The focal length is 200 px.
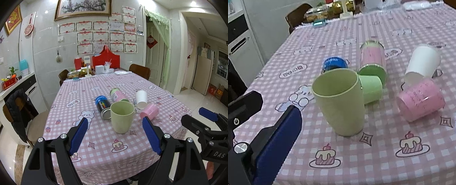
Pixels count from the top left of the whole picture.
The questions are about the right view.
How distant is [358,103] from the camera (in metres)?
0.31

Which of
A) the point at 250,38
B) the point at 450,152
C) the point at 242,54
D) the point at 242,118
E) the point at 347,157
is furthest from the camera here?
the point at 250,38

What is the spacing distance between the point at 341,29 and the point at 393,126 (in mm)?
599

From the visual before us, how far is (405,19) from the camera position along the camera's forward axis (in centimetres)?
77.1

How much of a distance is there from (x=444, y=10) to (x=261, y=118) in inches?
33.96

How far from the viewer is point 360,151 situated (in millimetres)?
321

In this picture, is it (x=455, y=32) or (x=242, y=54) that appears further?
(x=242, y=54)

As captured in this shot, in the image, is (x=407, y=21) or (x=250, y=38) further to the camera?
(x=250, y=38)

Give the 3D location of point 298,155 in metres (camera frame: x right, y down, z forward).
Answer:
(-0.081, 0.117, 0.344)

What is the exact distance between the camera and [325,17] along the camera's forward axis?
1063 millimetres

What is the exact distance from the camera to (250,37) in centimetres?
160.2

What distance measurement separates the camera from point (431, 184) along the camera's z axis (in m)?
0.26

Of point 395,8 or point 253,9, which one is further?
point 253,9

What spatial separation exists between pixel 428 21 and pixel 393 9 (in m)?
0.28

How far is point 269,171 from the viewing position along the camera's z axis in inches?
3.35

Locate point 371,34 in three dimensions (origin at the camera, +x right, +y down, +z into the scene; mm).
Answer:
(109, -221, 720)

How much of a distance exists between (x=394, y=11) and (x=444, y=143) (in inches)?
31.02

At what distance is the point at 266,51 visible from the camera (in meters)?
1.74

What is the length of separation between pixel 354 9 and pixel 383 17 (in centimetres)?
26.8

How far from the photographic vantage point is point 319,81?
1.119 feet

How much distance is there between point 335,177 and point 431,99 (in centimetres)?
20.3

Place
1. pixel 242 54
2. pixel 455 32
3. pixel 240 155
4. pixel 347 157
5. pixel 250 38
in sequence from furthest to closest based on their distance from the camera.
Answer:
pixel 250 38 > pixel 242 54 > pixel 455 32 > pixel 347 157 > pixel 240 155

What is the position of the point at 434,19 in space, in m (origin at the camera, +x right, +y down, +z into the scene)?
(0.381, -0.300, 0.708)
